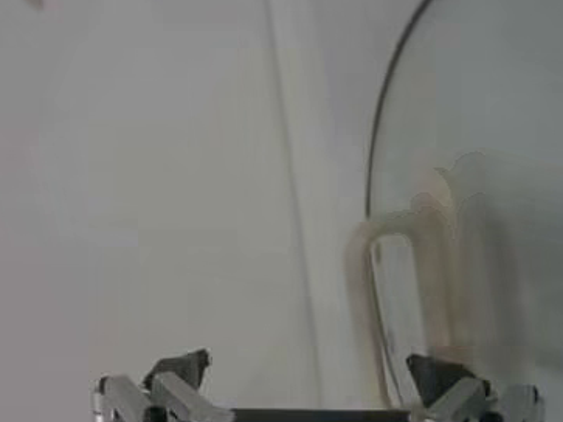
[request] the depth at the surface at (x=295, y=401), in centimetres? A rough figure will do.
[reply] 56 cm or so.
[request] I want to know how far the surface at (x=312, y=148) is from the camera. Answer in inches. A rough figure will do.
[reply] About 19 in.
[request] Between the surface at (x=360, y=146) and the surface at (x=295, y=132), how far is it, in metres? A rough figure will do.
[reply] Around 0.16 m, point to point.
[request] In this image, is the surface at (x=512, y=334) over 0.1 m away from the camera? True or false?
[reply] true
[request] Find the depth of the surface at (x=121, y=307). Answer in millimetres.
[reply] Close to 531 mm.
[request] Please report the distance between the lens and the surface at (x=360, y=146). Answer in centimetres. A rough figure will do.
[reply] Looks like 37 cm.
